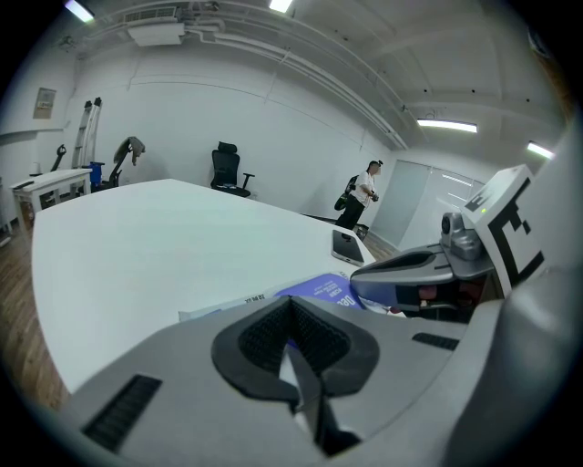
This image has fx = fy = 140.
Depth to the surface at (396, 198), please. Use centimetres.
Maybe 339.2 centimetres.

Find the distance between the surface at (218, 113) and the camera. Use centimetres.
Roughly 166.2 centimetres from the viewpoint.

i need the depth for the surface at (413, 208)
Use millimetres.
2925 millimetres from the camera.

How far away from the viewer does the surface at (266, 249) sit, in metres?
0.248 metres, roughly.

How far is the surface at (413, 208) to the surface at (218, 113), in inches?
Around 188.5 inches.

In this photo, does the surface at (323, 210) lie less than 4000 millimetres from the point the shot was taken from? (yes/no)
yes

